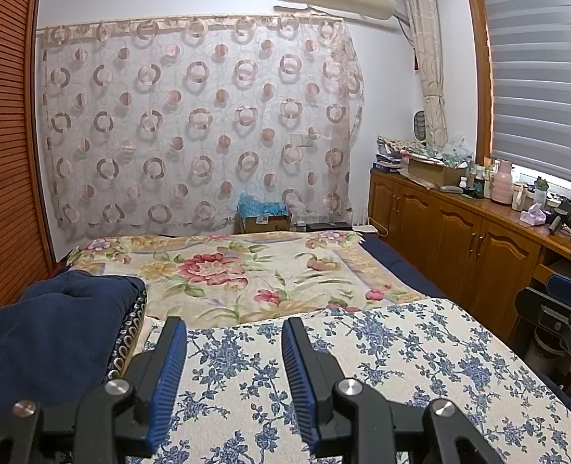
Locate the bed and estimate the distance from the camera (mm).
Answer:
(265, 419), 301 mm

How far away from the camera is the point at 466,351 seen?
0.409 metres

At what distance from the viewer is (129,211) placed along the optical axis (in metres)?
1.937

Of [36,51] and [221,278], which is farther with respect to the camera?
[36,51]

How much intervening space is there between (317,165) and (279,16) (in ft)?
3.551

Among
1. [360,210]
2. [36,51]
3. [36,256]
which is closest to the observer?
[36,256]

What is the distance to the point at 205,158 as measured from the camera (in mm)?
1999

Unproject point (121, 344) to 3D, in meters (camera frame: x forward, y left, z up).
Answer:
(0.294, 0.172, -0.121)

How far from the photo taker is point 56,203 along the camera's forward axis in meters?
1.753

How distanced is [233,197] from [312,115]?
784mm

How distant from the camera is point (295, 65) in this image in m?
1.948

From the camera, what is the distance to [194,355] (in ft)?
1.270

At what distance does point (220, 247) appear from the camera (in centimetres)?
142.2

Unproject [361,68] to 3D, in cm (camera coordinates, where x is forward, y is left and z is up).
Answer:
(207.9, -58.9, 118.2)

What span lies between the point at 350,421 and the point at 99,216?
220.7 cm

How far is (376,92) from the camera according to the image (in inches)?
85.61

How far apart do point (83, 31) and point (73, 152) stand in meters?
0.834
